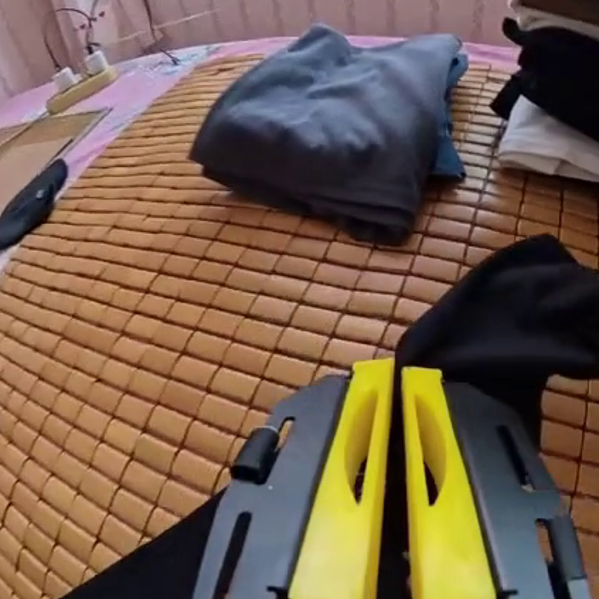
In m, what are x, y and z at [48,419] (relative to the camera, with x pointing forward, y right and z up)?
(0.341, -0.248, -0.102)

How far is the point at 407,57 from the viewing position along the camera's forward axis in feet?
1.291

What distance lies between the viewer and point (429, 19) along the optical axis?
0.930 metres

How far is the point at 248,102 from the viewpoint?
0.393m

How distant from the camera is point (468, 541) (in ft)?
0.193

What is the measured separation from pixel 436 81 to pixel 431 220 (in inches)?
5.88

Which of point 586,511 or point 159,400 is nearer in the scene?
point 586,511

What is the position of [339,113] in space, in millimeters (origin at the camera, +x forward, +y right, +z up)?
(376, 31, 184)

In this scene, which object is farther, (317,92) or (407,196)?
(317,92)

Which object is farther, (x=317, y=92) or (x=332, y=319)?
(x=317, y=92)

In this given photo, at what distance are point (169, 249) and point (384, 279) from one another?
23.0 cm

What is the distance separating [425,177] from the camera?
339 mm

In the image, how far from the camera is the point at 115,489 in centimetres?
28.4

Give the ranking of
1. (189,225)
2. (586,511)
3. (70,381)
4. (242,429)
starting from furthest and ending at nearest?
(189,225) → (70,381) → (242,429) → (586,511)

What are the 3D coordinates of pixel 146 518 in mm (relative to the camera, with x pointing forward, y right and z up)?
(263, -123, -155)

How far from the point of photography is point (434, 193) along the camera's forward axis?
36.4 cm

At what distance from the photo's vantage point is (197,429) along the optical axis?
0.293m

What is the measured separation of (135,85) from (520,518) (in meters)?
0.961

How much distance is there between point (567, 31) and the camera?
0.236m

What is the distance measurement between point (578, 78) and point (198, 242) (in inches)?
15.17

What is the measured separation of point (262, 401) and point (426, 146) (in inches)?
10.09

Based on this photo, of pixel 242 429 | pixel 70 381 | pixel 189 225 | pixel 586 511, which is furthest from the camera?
pixel 189 225

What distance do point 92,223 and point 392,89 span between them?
39.3 centimetres
